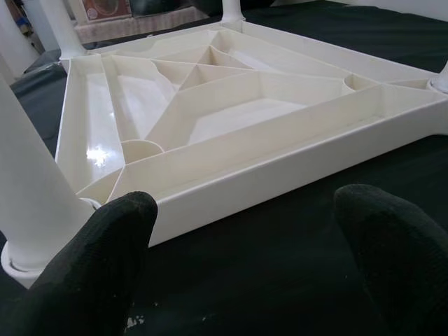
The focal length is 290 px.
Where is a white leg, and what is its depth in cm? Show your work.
Pixel: (57, 14)
Edges: (52, 30), (71, 23)
Span in pixels = √((71 - 52)² + (30 - 23)²) = 20 px
True span ≈ 3.3 cm
Depth = focal length × true span / span in pixels = 290 × 3.3 / 20 = 47.9 cm
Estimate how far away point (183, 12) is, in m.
1.039
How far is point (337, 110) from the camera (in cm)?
24.9
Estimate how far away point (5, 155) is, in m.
0.112
